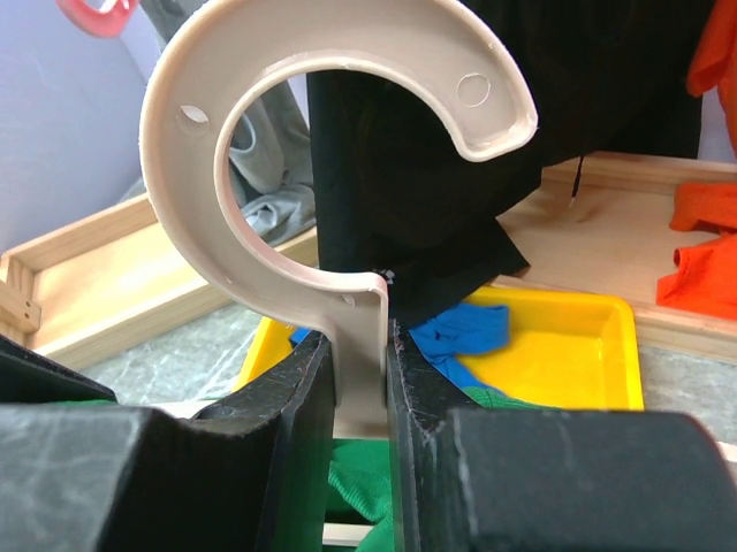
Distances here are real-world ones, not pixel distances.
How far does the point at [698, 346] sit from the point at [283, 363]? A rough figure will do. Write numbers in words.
four hundred seventy-one millimetres
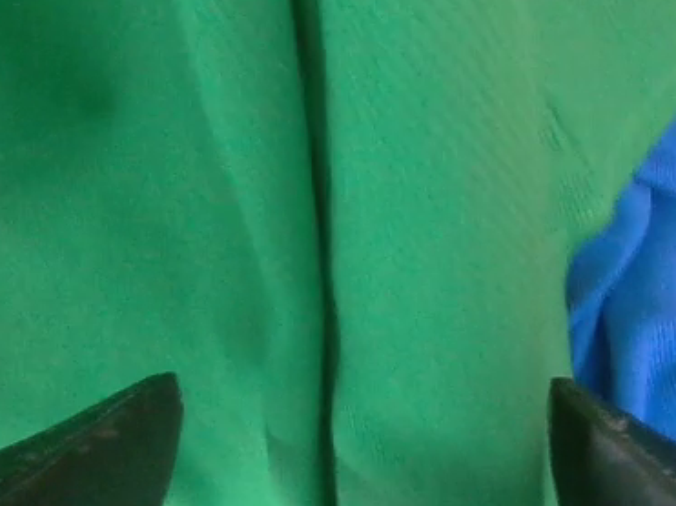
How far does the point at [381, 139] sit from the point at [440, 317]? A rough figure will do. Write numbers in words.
twenty-nine millimetres
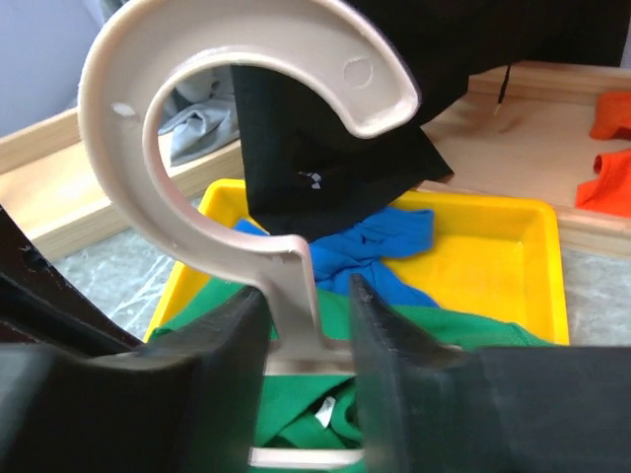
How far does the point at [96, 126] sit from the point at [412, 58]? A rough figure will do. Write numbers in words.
three hundred thirty-four millimetres
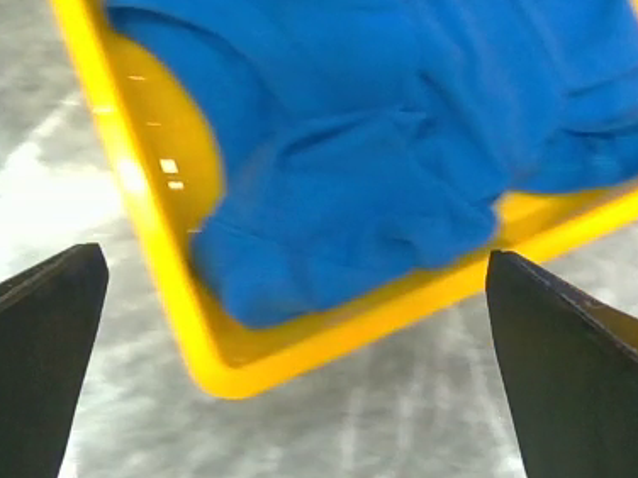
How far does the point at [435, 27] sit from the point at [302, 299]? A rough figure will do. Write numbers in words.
one hundred forty-one millimetres
